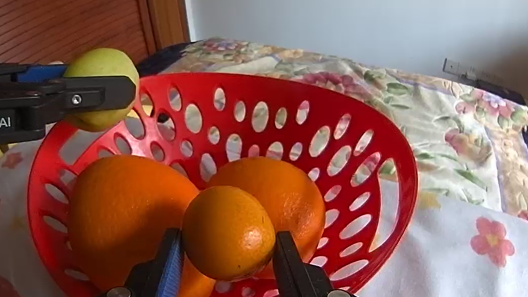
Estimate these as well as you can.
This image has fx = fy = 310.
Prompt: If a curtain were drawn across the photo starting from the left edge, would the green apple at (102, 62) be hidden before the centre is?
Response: yes

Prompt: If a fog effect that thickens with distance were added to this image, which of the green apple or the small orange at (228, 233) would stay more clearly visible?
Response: the small orange

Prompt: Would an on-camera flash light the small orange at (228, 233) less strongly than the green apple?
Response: no

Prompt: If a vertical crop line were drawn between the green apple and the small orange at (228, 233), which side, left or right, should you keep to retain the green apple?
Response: left

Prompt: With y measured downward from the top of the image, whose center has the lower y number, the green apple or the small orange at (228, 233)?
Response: the green apple

